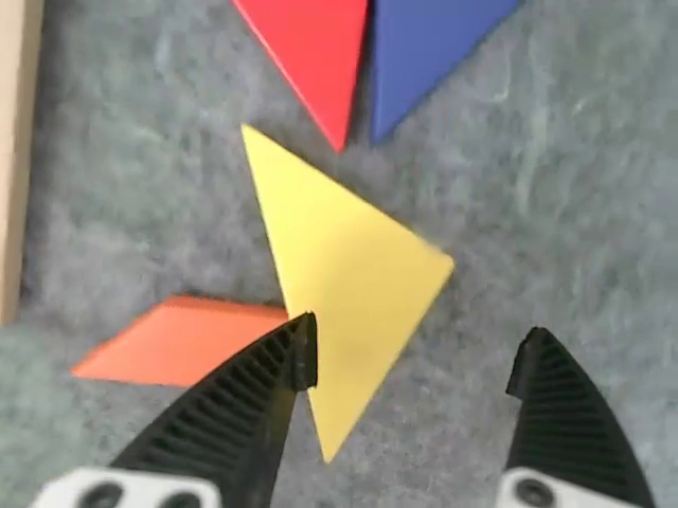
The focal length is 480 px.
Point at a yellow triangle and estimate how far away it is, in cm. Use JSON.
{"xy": [352, 267], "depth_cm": 13.3}
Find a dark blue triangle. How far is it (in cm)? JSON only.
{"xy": [425, 37], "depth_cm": 12.2}
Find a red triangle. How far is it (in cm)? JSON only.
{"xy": [311, 37], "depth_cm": 12.0}
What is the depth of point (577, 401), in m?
0.093
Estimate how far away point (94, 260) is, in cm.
13.8
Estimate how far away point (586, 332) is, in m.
0.162
